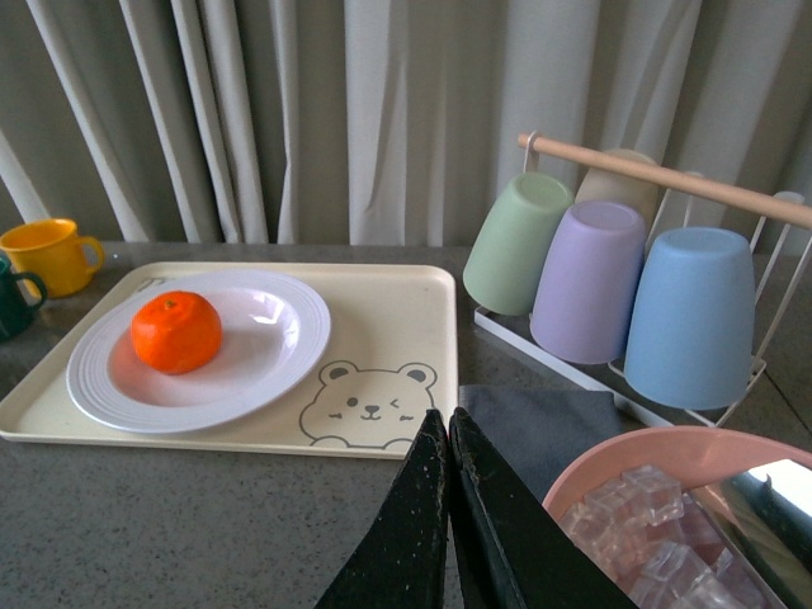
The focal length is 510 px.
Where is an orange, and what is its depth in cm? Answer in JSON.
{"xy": [175, 330], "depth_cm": 42.0}
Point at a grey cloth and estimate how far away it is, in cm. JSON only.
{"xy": [539, 428], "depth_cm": 37.3}
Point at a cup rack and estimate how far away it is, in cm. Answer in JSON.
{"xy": [784, 208], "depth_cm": 32.1}
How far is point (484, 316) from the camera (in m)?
0.50
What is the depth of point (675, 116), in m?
0.54
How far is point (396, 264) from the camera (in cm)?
62.0
